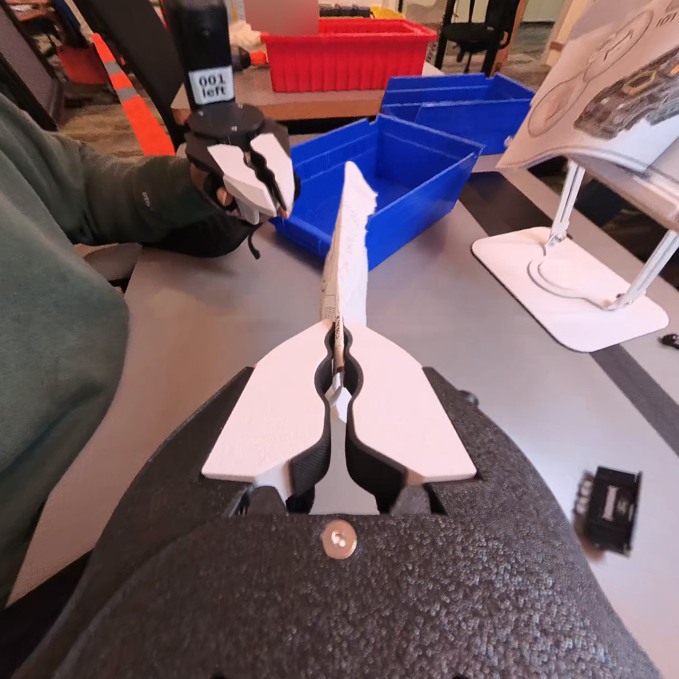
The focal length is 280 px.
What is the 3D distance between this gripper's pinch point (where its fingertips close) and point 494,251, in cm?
40.4

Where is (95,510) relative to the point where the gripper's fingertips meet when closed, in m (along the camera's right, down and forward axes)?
(-0.203, 0.150, 0.092)

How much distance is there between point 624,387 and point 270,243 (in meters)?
0.492

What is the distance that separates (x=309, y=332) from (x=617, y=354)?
0.405 meters

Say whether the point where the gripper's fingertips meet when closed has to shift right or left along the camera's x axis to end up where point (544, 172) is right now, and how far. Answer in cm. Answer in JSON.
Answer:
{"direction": "right", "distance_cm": 105.6}

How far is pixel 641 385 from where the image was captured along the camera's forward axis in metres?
0.310

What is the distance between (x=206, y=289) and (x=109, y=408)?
0.182m

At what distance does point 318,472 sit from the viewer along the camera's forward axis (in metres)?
0.073

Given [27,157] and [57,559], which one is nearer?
[57,559]

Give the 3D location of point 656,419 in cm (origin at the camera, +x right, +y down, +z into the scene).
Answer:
(32.1, 8.1, 28.8)

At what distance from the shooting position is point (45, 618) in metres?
0.184

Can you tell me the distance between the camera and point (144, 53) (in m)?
0.831

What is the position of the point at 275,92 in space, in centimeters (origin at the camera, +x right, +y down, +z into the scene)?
(-16.4, -63.2, 73.0)

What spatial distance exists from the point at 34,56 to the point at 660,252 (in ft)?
3.730

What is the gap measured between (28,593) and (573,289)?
61.6cm

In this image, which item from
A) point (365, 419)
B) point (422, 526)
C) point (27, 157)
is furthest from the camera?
point (27, 157)

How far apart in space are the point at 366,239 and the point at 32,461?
0.384 m

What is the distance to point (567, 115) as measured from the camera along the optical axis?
26.7 centimetres

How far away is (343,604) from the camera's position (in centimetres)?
4.2

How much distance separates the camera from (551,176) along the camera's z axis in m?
1.584

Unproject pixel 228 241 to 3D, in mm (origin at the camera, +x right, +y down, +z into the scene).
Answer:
(-170, -151, 436)

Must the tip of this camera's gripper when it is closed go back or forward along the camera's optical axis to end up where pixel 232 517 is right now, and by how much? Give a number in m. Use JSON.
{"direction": "back", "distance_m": 0.092}

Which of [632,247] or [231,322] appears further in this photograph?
[632,247]

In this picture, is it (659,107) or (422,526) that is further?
(659,107)

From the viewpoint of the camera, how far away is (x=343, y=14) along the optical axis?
2.736 feet

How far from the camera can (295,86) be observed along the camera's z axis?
0.722 metres

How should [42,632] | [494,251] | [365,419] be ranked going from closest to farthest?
[365,419] → [42,632] → [494,251]
